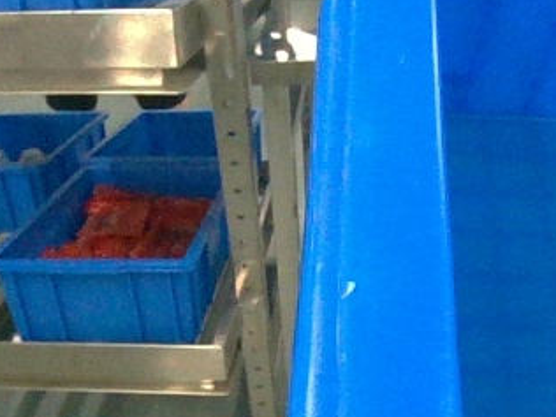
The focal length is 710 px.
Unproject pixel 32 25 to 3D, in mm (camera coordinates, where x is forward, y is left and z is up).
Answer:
(912, 295, 218)

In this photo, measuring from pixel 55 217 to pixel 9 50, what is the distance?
497 mm

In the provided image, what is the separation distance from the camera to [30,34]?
3.010 feet

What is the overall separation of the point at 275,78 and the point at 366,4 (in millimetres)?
998

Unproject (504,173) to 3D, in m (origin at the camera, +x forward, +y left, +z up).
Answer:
(0.307, -0.098, 0.015)

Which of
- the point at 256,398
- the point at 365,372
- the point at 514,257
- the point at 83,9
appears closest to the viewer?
the point at 365,372

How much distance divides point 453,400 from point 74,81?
0.924 m

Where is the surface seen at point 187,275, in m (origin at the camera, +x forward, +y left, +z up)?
(1.129, 0.142, -0.107)

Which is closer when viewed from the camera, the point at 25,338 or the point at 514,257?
the point at 514,257

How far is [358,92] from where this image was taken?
11.3 cm

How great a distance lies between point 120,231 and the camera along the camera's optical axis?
1.400m

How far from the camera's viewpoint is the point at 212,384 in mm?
1171

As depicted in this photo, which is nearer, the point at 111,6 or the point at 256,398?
the point at 111,6

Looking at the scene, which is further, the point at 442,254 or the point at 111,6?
the point at 111,6

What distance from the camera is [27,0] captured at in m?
0.906

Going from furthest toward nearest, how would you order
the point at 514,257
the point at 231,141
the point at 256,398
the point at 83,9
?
the point at 256,398 > the point at 231,141 > the point at 83,9 > the point at 514,257

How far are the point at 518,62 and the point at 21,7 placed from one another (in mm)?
756

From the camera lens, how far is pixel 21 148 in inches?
73.29

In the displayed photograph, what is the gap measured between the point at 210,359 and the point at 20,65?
20.35 inches

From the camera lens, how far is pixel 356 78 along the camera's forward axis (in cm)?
11.6

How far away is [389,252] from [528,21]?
0.217 meters

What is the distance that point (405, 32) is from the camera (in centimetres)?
12.2

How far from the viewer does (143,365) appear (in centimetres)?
116.3
